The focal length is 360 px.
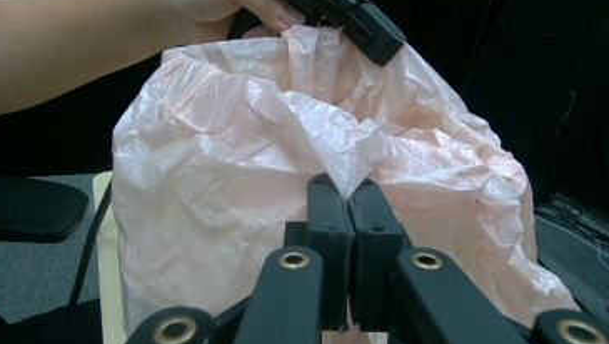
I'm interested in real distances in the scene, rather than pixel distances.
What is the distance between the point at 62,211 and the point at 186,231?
377 mm

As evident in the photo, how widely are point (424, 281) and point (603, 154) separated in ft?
8.062

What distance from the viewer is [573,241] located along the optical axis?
1832 millimetres

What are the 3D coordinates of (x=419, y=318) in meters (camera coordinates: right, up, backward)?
(0.019, -0.024, -0.060)

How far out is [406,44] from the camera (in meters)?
0.258

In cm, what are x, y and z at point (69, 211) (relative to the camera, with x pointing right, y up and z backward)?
(-27.9, -4.7, -42.9)

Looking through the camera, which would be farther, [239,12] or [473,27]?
[473,27]

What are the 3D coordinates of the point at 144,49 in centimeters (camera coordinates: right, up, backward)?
(-13.8, 10.6, -31.4)

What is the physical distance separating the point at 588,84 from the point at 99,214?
1.817 meters

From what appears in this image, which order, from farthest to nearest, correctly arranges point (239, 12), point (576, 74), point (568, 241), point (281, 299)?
point (568, 241) → point (576, 74) → point (239, 12) → point (281, 299)

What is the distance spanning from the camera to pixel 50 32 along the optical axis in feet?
0.986

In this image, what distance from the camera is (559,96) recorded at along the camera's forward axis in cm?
148.4

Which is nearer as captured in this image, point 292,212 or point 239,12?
point 292,212

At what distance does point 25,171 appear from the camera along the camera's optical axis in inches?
53.71

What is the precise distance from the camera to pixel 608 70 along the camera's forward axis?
150.1 centimetres

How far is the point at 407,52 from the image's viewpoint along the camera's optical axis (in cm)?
25.7

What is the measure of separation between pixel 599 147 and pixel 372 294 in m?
2.444

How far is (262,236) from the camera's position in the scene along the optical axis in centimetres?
12.1

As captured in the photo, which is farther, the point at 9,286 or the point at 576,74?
the point at 576,74

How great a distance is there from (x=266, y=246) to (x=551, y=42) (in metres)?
1.742

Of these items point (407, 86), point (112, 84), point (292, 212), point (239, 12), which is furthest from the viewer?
point (112, 84)

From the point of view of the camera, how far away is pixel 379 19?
0.811 ft

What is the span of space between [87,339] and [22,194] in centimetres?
19.4
